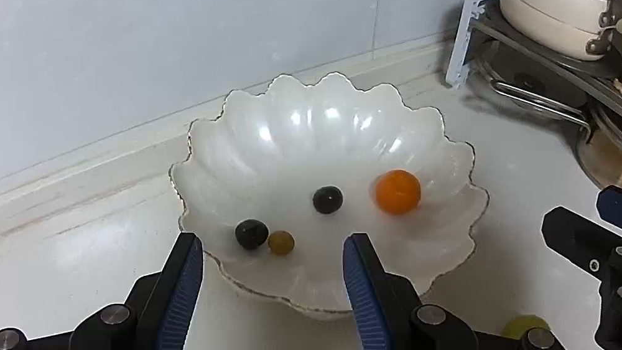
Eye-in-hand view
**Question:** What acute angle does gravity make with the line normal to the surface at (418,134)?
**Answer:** around 48 degrees

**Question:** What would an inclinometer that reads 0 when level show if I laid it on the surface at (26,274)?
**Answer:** around 0 degrees

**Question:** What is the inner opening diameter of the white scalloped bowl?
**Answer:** around 0.263 meters

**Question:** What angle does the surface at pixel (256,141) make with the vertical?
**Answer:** around 44 degrees

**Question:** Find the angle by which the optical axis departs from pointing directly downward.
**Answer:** around 43 degrees

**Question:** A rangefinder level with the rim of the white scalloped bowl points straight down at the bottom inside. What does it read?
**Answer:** around 0.059 meters

